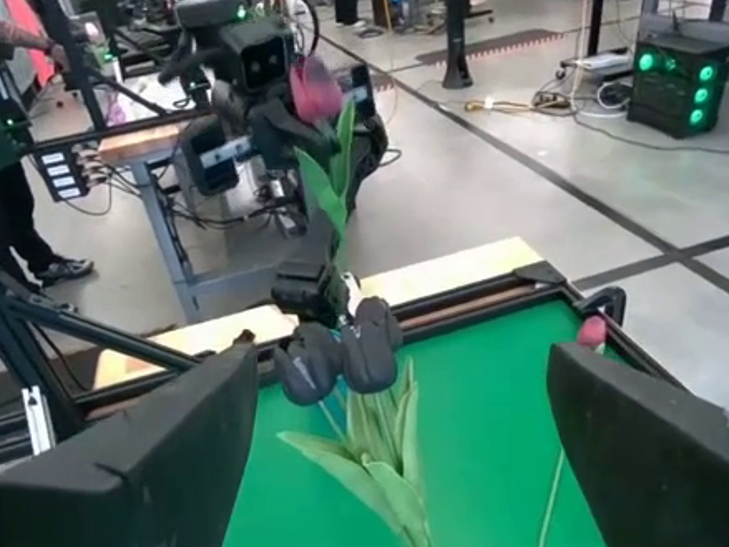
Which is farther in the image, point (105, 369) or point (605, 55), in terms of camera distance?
point (605, 55)

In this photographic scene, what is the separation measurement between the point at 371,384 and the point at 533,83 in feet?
14.371

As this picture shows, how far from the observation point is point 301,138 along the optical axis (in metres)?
0.440

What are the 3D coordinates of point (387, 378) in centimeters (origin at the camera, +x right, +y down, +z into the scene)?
(1.4, 6.4, 33.2)

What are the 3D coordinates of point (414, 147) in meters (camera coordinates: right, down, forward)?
(0.325, -0.837, 3.596)

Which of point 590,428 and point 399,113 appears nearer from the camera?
point 590,428

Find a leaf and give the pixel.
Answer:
(326, 202)

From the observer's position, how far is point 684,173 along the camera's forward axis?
2822 mm

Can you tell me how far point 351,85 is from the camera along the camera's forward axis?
0.504m

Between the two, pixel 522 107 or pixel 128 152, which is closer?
pixel 128 152

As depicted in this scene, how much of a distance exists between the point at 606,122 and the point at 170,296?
2.880 metres

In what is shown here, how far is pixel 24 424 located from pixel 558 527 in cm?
70.1

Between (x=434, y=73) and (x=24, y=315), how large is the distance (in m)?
4.814

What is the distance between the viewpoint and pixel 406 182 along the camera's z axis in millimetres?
3166

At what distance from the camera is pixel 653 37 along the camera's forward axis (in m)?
3.264

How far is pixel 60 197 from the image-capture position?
188.1cm

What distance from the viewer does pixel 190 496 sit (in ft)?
0.234

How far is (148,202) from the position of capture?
191.0 cm
